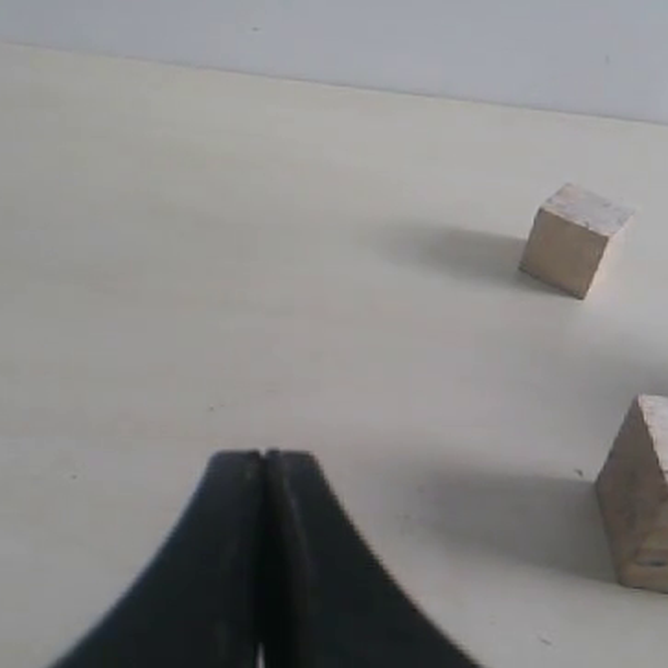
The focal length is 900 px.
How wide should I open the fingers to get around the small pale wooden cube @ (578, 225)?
approximately 3.9 centimeters
